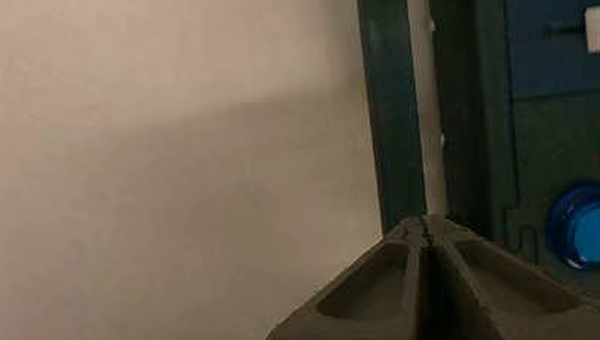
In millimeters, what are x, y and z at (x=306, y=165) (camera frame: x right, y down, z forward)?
(4, -2, 282)

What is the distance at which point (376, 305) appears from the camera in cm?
9.5

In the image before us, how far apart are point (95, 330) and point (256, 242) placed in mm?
84

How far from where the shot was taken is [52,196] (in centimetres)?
28.9

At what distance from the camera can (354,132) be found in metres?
0.278

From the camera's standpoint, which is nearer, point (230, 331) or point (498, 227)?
point (498, 227)

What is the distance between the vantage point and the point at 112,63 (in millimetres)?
272

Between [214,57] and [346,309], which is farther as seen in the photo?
[214,57]

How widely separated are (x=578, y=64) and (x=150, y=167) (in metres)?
0.177

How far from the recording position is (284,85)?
0.894 ft

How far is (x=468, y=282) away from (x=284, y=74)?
0.184m

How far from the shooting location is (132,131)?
0.916ft

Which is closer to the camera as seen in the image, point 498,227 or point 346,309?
point 346,309

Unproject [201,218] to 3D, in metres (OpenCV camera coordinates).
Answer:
(-0.042, 0.021, 0.290)

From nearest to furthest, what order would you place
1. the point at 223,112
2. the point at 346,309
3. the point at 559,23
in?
the point at 346,309, the point at 559,23, the point at 223,112

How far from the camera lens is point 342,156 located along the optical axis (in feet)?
0.922

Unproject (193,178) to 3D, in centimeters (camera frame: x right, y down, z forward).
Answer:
(-4.4, 0.3, 28.4)

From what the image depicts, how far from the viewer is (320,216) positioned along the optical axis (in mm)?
289

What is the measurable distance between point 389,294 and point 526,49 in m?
0.135

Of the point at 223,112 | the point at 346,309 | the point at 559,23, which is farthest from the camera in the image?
the point at 223,112

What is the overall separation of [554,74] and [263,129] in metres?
0.124

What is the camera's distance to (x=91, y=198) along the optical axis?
28.9 cm

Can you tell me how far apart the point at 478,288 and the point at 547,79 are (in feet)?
0.431
